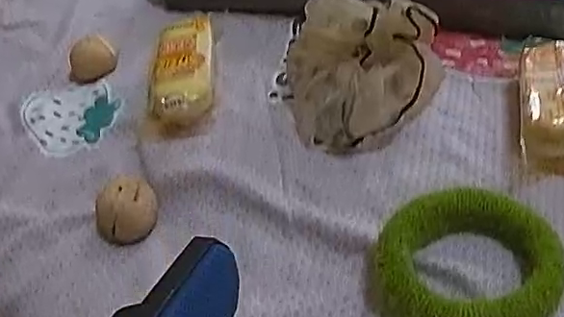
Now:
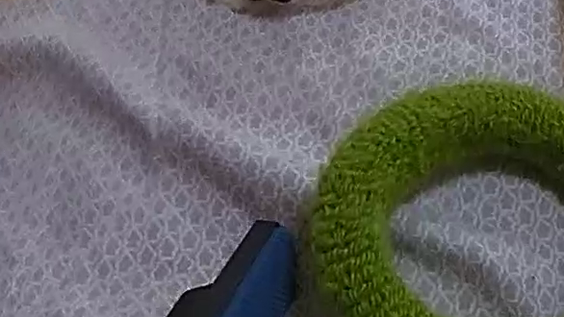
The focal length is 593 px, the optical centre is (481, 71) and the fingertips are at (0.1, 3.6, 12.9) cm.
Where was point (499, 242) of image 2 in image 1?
[469, 264]
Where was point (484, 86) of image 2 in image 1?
[459, 189]
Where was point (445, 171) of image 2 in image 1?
[440, 232]
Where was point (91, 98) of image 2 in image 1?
[247, 202]
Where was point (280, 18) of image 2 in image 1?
[350, 156]
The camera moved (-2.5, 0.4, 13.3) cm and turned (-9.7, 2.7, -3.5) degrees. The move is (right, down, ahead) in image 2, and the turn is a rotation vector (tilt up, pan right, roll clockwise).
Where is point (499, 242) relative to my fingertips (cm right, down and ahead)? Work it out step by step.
Same point in image 1: (469, 264)
Lens distortion: too large to triangulate
Estimated depth ≈ 12.5 cm
Right of the camera = (x − centre x) × depth / focal length = (499 − 481) × 12.5 / 593 = 0.4 cm
Down from the camera = (y − centre y) × depth / focal length = (242 − 71) × 12.5 / 593 = 3.6 cm
From the fingertips = (right, down, depth) − fingertips = (0.4, 3.6, 12.5) − (0.1, 3.6, 12.9) = (0.3, 0.0, -0.4) cm
Would closing now pinch that exact spot? yes
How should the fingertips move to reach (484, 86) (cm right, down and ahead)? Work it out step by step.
Same point in image 1: (459, 189)
Lens distortion: small
Corrected for the turn = (459, 189) rotated by (9.7, -2.7, 3.5) degrees = (428, 85)
Disparity in x = 428 − 484 = -56 px
Pixels from centre = 428 − 481 = -53 px
Depth = (focal length × move right − pixels from centre × move ahead) / disparity = (593 × (-2.5) − (-53) × 13.3) / (-56) = (-1482.5 − (-704.9)) / (-56) = -777.6 / (-56) = 13.9 cm
Right of the camera = (x − centre x) × depth / focal length = (484 − 481) × 13.9 / 593 = 0.1 cm
Down from the camera = (y − centre y) × depth / focal length = (86 − 71) × 13.9 / 593 = 0.4 cm
From the fingertips = (right, down, depth) − fingertips = (0.1, 0.4, 13.9) − (0.1, 3.6, 12.9) = (0.0, -3.2, 1.0) cm
Would closing now pinch that exact spot? no
